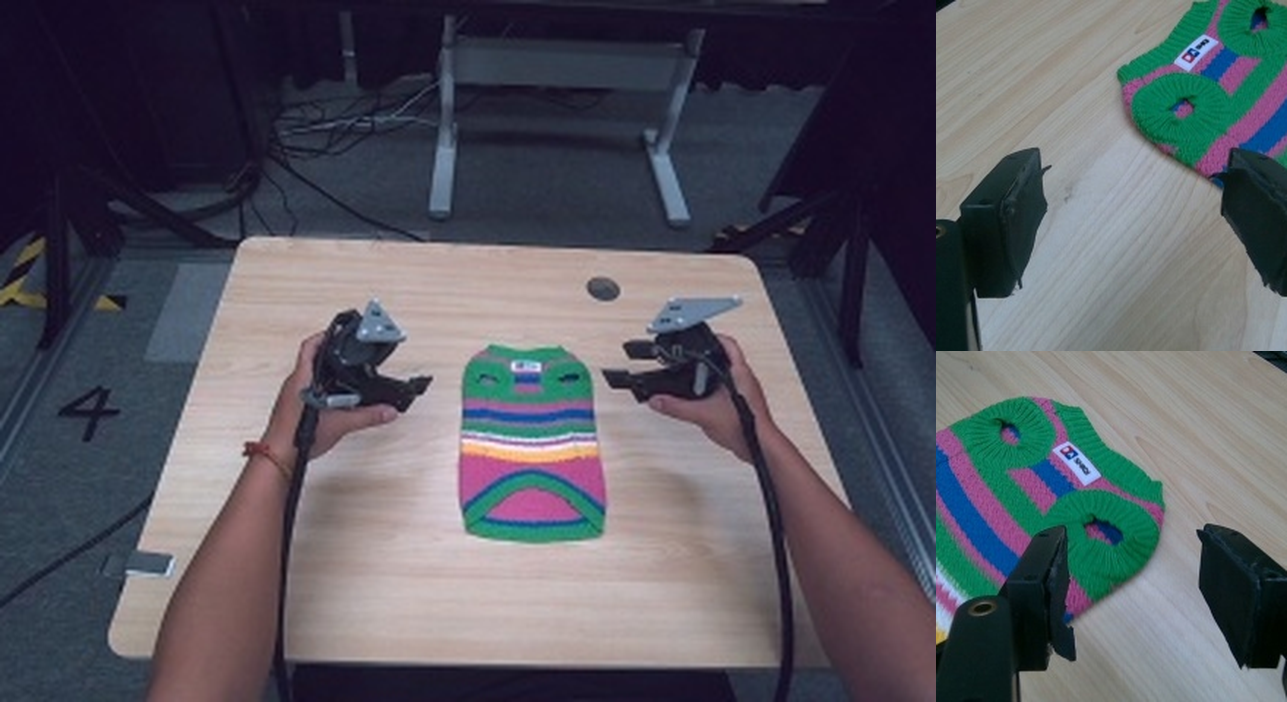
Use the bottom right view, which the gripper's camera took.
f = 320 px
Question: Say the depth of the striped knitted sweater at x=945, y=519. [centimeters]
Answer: 18.8

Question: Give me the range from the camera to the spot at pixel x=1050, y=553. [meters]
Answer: 0.083

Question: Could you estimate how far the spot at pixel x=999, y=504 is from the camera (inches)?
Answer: 7.8

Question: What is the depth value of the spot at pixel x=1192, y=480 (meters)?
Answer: 0.232

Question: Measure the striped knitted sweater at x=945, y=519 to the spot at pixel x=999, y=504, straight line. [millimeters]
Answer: 32

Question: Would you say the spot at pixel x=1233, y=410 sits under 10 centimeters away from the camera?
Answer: Nope

